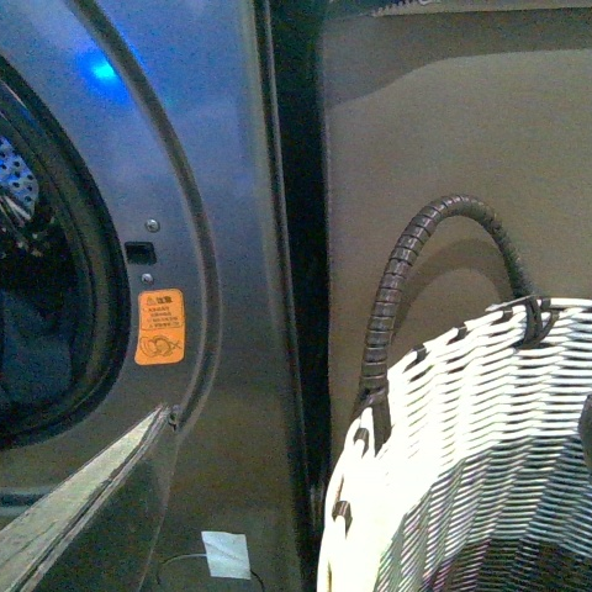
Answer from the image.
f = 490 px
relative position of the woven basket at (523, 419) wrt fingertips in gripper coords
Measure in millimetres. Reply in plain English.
Move the gripper 132 millimeters to the right, 178 millimeters down and 185 millimeters forward.
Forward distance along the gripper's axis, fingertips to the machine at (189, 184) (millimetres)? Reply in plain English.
About 201 millimeters, forward only.
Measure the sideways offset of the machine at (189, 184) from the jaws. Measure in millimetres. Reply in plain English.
My estimate is 87 millimeters to the left.
